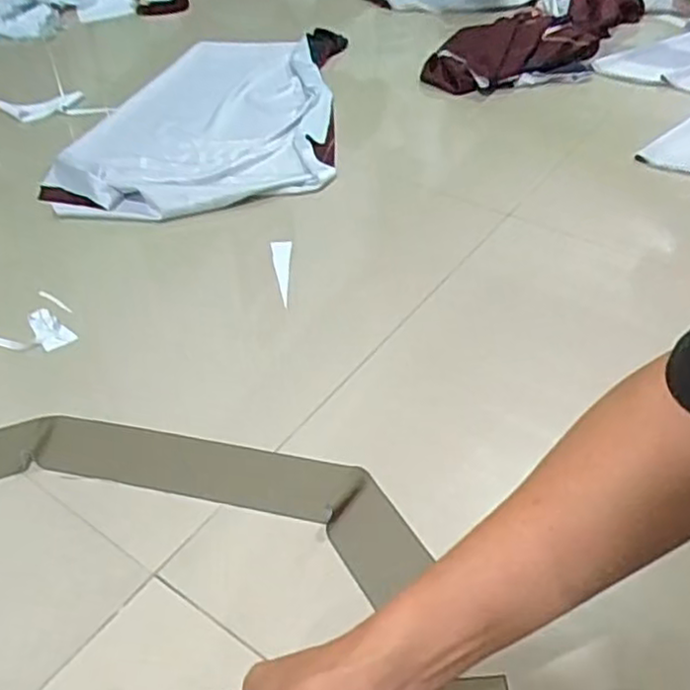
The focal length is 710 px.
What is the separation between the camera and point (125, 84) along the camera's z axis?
139.9 cm

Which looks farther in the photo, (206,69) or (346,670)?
(206,69)

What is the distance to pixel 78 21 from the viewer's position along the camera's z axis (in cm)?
124.6

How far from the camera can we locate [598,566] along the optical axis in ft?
1.26

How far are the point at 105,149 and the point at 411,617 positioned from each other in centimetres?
77.1

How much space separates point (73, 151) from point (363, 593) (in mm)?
682

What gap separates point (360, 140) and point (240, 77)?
0.21m

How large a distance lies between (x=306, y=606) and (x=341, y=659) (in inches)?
5.74

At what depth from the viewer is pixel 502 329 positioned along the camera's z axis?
0.80m

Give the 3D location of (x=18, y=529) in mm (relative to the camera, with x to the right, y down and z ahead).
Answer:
(-263, 148, 572)

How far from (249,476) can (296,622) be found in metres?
0.13

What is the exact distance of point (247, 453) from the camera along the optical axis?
618 mm

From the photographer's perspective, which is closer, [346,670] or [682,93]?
[346,670]

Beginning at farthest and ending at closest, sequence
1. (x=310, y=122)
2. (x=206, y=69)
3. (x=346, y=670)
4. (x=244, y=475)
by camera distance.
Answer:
(x=206, y=69), (x=310, y=122), (x=244, y=475), (x=346, y=670)

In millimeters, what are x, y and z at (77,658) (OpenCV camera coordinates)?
(-188, 221, 501)

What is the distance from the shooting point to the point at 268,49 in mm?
1156

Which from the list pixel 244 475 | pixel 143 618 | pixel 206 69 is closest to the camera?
pixel 143 618

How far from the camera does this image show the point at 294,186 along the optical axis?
2.980 feet

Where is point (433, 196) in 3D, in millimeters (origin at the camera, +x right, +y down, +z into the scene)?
(112, -188, 900)

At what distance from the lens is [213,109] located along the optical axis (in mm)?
1035

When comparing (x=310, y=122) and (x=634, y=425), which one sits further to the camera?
(x=310, y=122)

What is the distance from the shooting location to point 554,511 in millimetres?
385

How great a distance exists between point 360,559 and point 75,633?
0.702 feet
